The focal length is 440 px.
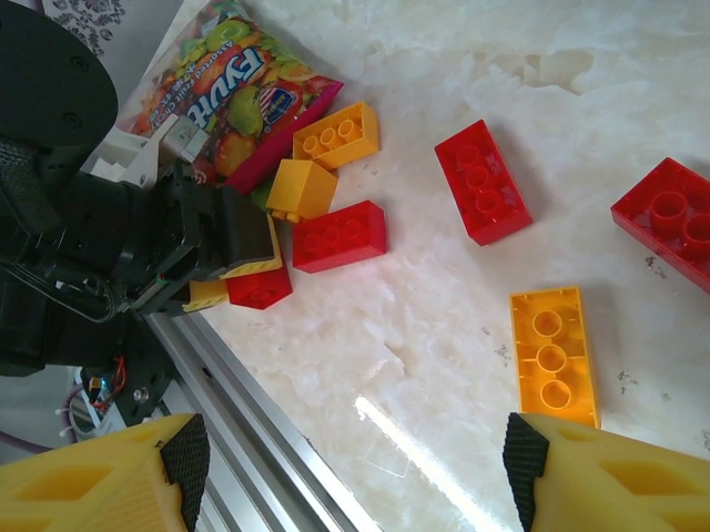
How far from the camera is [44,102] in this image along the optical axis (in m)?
0.15

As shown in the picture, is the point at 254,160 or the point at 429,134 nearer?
the point at 429,134

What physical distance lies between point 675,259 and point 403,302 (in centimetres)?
14.0

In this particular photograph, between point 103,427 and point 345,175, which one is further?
point 103,427

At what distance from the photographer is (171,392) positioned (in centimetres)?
37.8

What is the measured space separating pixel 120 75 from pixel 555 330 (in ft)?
2.13

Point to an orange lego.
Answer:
(555, 355)

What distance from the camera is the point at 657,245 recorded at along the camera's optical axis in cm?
18.8

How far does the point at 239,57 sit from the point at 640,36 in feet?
0.96

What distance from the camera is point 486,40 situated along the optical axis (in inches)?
11.22

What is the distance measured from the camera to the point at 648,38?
228 millimetres

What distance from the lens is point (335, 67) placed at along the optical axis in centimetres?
36.1

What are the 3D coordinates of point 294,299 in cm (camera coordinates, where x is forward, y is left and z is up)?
(32.2, 4.5, -2.1)

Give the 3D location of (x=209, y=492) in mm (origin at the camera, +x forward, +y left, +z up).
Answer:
(324, 109, -166)

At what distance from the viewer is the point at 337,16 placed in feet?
1.24

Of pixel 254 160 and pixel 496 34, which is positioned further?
pixel 254 160

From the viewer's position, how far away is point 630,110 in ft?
0.74

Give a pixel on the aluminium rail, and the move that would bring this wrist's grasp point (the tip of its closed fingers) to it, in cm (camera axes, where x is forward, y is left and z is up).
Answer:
(256, 433), offset (22.7, 7.3, -8.5)

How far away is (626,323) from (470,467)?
10.5 cm
